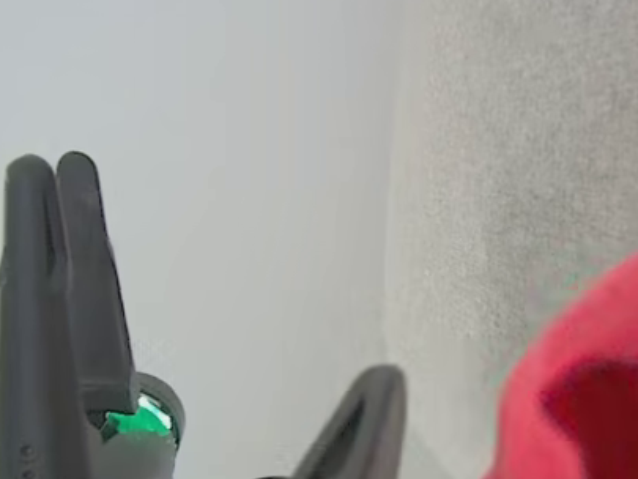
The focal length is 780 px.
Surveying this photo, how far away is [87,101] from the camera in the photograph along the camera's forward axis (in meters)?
0.698

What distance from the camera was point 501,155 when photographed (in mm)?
324

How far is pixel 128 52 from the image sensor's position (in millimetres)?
687

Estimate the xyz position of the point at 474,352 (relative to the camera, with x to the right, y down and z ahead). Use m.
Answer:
(0.069, 0.050, 0.341)

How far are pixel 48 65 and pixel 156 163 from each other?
4.09 inches

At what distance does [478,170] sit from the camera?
0.351 metres

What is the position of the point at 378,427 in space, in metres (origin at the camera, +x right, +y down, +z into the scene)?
(0.007, 0.023, 0.094)

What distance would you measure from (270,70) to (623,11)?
47.9cm

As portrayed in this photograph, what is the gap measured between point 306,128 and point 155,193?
0.445 feet

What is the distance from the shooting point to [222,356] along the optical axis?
745mm

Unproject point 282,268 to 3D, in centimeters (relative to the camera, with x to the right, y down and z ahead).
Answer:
(-3.0, 2.6, 72.6)

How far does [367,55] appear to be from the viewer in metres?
0.679

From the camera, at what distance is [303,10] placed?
2.217ft

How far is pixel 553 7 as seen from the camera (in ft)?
0.928

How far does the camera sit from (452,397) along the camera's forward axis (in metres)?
0.370
